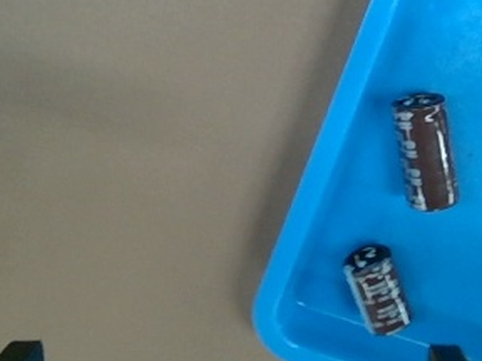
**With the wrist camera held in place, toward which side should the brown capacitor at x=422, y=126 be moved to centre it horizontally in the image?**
left

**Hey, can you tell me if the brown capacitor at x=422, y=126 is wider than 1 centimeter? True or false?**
true

